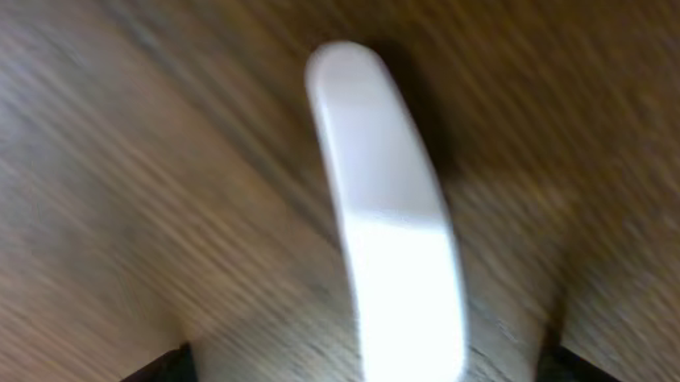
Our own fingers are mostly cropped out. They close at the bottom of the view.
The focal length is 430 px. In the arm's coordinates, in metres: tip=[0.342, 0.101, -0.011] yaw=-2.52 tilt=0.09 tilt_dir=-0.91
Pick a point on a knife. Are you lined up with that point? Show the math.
Knife: pixel (389, 258)
Spot straight below the gripper: (367, 371)
Gap right in the picture ≈ 0.004 m
Gap up in the picture ≈ 0.028 m
Picture right, in the arm's axes = (cos(yaw), sin(yaw)) = (cos(-2.52), sin(-2.52)) = (-0.813, -0.582)
Picture up, in the arm's axes = (-sin(yaw), cos(yaw)) = (0.582, -0.813)
Move = gap right · picture right + gap up · picture up = 0.004 · (-0.813, -0.582) + 0.028 · (0.582, -0.813) = (0.013, -0.025) m
New position = tip + move = (0.342, 0.101) + (0.013, -0.025) = (0.355, 0.076) m
Length of the move = √(0.013² + (-0.025)²) = 0.028 m
Lined up (within 0.02 m)? 0.028 ≥ 0.02, so no
